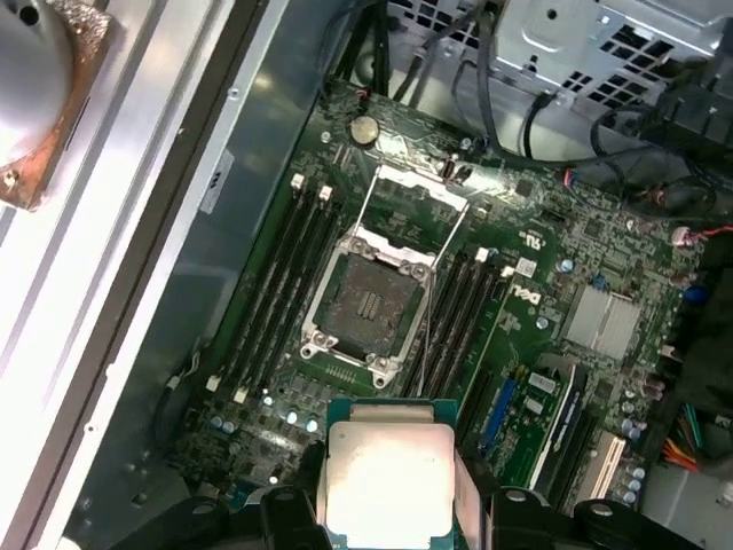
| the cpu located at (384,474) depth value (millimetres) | 151 |
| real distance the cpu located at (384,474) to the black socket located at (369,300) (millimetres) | 178 |
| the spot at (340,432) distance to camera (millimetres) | 153 |
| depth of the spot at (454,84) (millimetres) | 337 |
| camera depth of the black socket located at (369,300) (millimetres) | 321 |
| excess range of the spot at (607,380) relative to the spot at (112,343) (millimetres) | 161 |
